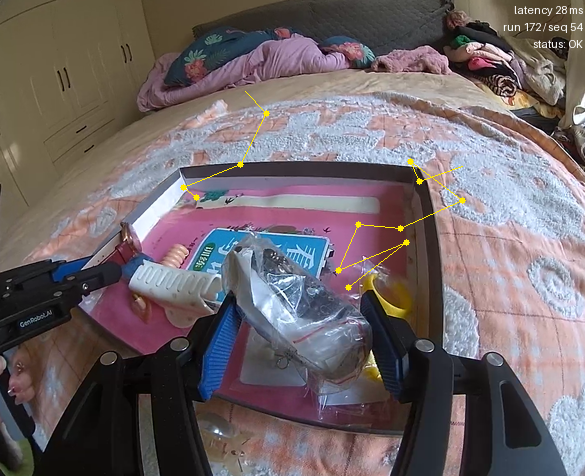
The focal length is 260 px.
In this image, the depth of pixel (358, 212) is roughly 24 cm.
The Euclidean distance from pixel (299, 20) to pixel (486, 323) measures 210 cm.
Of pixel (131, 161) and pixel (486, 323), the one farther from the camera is pixel (131, 161).
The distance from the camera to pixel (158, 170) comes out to 43 cm.
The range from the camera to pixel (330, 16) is 131 cm.
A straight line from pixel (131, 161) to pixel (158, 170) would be 21 cm long.
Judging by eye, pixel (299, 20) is 139 cm from the camera.
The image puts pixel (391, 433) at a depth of 8 cm.
